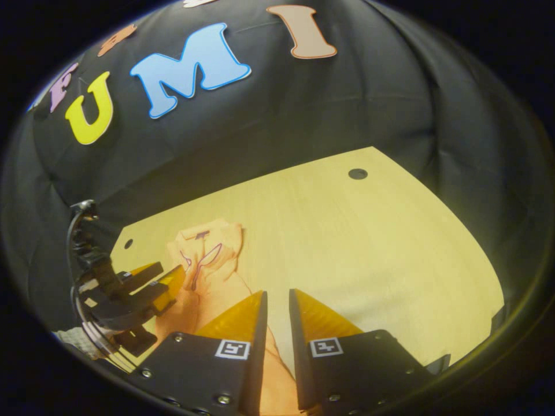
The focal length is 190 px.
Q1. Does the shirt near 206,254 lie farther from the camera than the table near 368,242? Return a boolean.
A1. True

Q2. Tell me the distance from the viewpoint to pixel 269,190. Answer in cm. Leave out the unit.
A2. 53.2

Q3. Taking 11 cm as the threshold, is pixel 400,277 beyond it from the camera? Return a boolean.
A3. True

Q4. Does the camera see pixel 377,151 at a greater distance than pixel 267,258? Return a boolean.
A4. True

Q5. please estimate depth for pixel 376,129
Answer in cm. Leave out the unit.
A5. 51.9

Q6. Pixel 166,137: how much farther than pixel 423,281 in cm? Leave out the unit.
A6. 28.5

